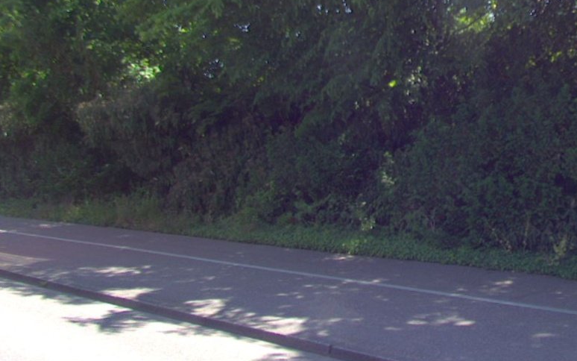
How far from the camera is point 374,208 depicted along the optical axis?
46.3ft

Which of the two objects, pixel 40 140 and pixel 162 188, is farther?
pixel 40 140

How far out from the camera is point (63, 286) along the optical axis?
1163 cm

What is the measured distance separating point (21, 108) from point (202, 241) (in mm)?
10966

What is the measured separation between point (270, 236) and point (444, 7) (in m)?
5.78

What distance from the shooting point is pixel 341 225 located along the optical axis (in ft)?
50.6

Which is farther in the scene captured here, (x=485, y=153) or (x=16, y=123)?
(x=16, y=123)

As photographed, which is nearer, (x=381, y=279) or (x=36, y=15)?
(x=381, y=279)

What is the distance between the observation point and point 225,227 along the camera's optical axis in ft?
53.5

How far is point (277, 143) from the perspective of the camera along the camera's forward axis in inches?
747

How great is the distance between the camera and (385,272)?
11.5 metres

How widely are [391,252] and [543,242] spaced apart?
2.83 m

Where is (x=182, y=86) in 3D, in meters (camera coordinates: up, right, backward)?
(2.56, -2.91, -21.58)

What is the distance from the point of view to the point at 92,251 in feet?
52.8

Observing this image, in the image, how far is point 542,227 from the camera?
1065cm

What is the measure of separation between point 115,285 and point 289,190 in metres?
4.94

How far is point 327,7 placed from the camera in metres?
15.3

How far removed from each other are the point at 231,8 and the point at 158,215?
549 centimetres

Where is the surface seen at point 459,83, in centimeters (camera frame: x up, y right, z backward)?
(194, 352, -1487)

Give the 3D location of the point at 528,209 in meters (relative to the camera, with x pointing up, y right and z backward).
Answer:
(-0.42, 3.60, -10.76)

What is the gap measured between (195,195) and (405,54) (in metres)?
7.75

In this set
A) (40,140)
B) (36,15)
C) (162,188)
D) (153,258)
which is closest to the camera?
(153,258)

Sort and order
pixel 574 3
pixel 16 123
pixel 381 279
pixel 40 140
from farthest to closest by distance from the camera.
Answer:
pixel 40 140, pixel 16 123, pixel 574 3, pixel 381 279
